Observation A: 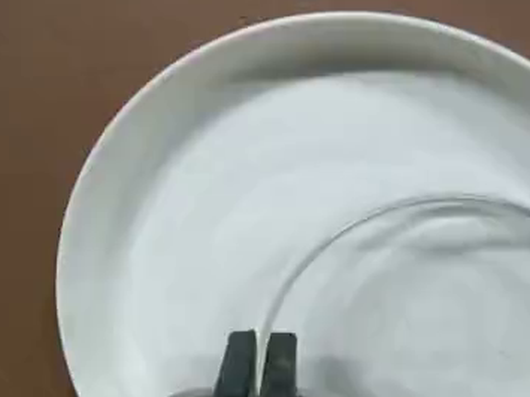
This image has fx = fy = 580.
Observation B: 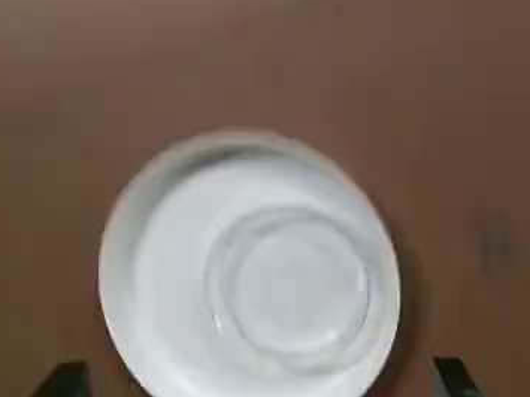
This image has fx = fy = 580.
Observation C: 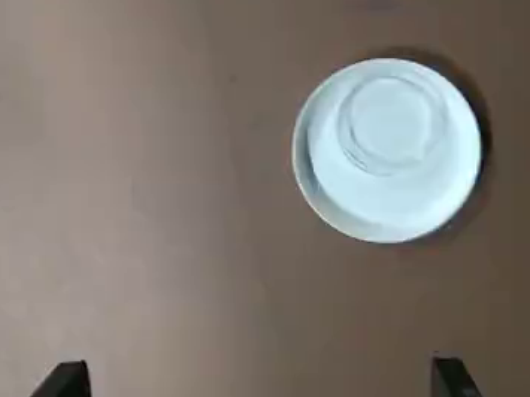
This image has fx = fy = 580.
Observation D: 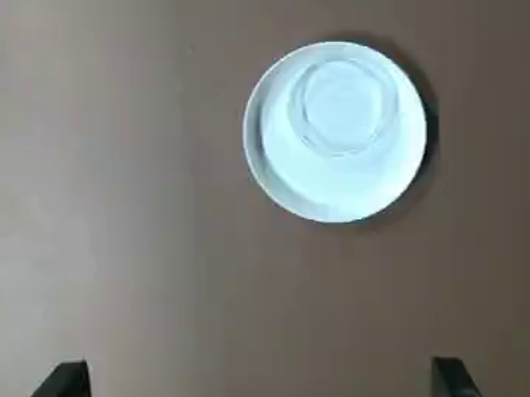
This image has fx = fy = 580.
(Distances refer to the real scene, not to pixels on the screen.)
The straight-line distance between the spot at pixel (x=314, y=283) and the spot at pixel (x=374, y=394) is 14.9 centimetres.
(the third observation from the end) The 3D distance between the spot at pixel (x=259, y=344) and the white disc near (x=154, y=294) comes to 7.5 centimetres.
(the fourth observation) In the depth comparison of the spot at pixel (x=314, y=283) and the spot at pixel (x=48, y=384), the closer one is the spot at pixel (x=48, y=384).
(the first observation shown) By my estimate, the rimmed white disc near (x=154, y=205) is 19.2 centimetres from the camera.
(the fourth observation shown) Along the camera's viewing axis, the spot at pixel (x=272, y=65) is 59.1 centimetres out.
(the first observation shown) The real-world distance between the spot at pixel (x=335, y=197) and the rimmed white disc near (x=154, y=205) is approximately 6.0 centimetres.
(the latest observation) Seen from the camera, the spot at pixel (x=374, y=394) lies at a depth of 66.1 centimetres.
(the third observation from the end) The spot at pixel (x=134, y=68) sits 36.7 centimetres from the camera.
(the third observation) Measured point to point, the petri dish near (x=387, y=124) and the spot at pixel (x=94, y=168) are 31.3 centimetres apart.
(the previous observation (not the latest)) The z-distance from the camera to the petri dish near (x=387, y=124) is 57.7 centimetres.
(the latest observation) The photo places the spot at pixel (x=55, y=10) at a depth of 59.5 centimetres.
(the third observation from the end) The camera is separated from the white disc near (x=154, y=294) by 38.6 centimetres.
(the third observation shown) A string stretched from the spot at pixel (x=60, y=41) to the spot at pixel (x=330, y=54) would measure 28.1 centimetres.
